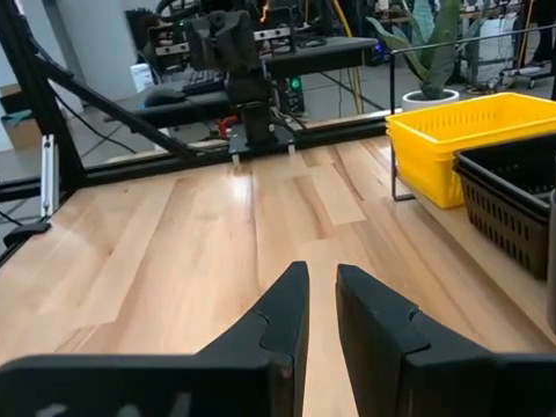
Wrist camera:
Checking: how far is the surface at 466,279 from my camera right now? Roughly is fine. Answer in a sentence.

From the lens, the surface at 466,279 is about 0.33 m away.

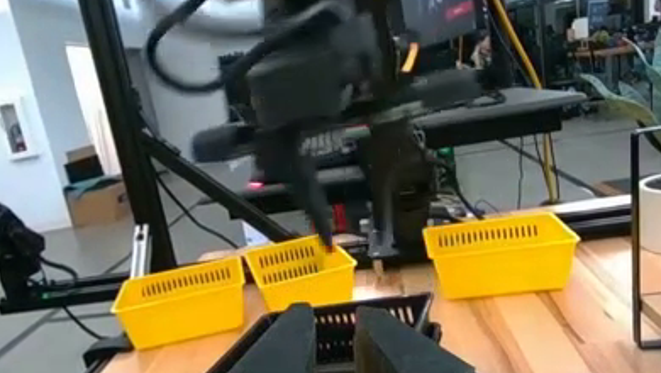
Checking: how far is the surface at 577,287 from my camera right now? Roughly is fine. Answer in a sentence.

From the lens, the surface at 577,287 is about 0.61 m away.

